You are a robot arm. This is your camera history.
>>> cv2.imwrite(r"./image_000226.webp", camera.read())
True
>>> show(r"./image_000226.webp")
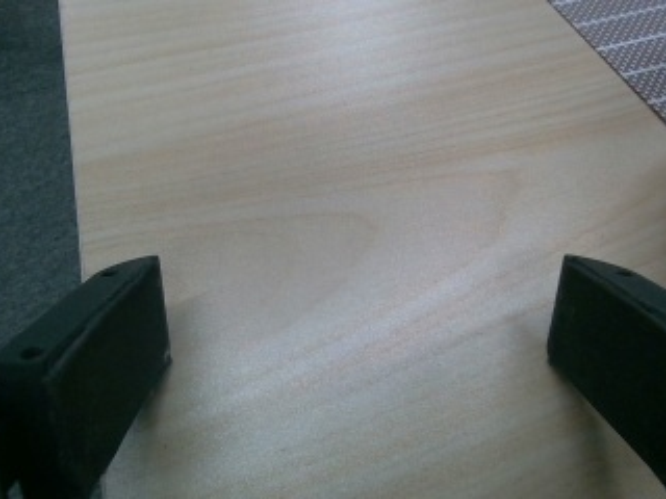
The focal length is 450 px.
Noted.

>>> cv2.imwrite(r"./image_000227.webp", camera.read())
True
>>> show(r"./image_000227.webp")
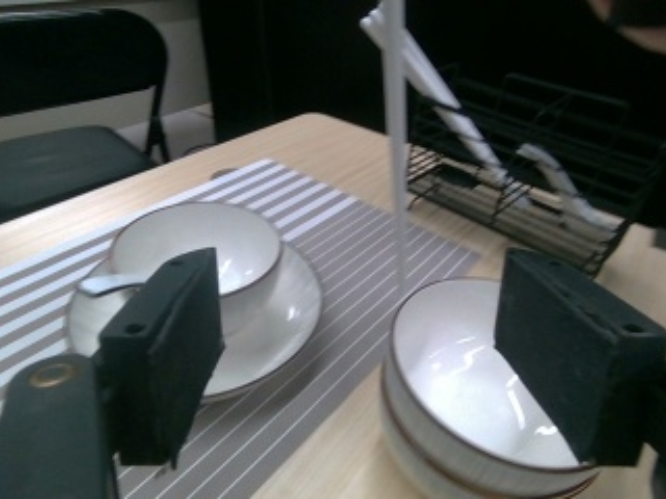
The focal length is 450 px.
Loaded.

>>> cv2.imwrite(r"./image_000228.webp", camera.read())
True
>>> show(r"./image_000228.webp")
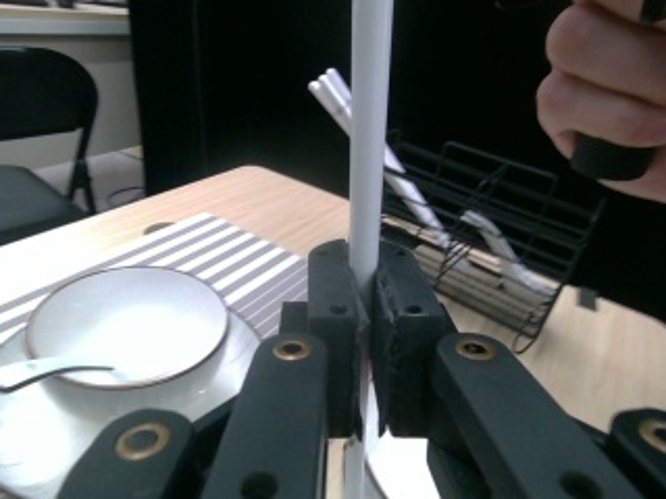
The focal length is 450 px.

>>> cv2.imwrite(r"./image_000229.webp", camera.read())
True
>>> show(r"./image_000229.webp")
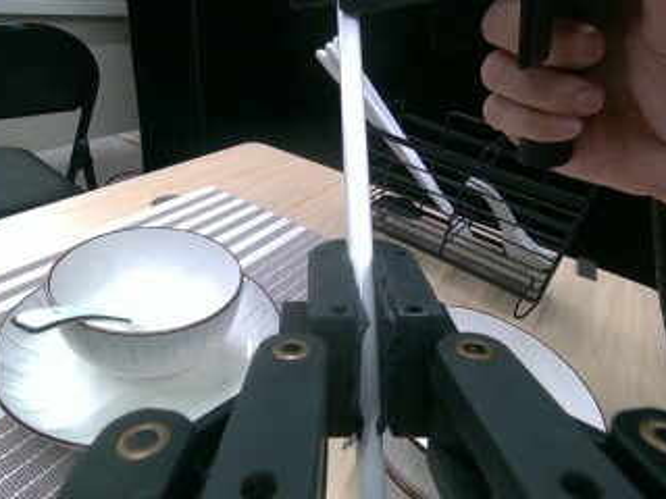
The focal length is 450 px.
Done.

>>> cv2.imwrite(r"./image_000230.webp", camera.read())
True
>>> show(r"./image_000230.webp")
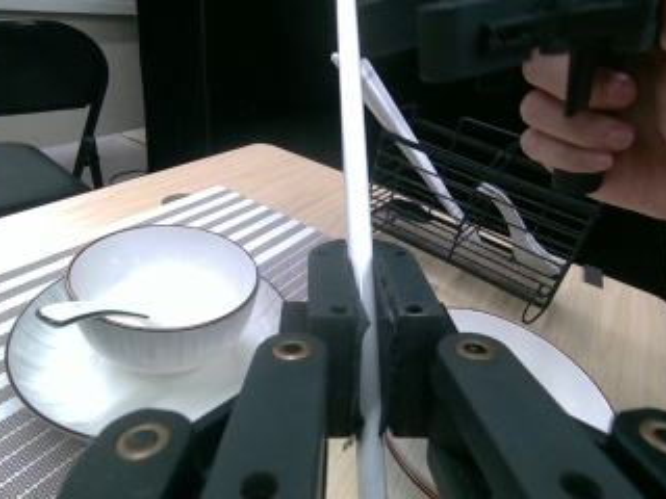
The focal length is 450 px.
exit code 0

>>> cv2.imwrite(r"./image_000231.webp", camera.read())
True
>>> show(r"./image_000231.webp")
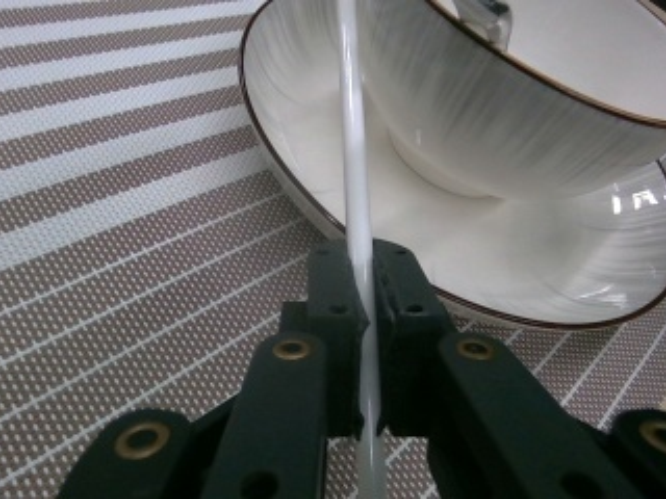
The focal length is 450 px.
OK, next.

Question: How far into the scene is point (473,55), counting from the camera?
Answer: Estimated at 11.6cm.

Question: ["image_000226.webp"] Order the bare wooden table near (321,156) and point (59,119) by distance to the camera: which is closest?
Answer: The bare wooden table near (321,156) is closer to the camera.

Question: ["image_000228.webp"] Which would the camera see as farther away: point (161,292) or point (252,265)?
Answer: Point (252,265) is further away.

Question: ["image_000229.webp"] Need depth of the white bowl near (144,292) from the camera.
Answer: The white bowl near (144,292) sits about 31.4cm away.

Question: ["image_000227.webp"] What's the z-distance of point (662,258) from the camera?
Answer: Roughly 47.0cm.

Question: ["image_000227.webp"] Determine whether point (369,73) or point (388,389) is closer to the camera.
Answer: I'd say point (388,389).

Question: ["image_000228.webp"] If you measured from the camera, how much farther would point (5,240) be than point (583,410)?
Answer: About 47.5cm.

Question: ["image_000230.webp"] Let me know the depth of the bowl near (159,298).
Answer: 30.9cm from the camera.

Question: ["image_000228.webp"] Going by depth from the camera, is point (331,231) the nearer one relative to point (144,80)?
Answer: yes

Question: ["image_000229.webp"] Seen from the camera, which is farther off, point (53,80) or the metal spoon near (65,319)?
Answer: Point (53,80) is farther.

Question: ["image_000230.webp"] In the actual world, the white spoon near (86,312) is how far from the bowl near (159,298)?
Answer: Just about 9.2cm.

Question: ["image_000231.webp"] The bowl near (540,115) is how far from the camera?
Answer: 11.7cm or so.

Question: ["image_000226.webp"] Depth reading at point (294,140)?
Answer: It's 13.0cm away.

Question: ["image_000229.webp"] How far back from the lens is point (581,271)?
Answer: Depth: 53.6cm.

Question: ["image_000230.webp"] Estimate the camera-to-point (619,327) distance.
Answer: Estimated at 46.4cm.

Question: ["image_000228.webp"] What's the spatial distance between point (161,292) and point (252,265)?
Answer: 16.3cm

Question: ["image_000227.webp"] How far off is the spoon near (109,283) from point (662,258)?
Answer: Around 51.2cm, point to point.

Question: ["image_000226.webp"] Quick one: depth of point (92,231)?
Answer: 11.3cm or so.

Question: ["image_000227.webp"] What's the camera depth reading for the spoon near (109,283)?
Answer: 24.7cm.

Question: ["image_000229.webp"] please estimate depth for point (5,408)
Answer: The depth is 22.9cm.

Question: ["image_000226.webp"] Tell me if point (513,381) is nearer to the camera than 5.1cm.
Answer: no

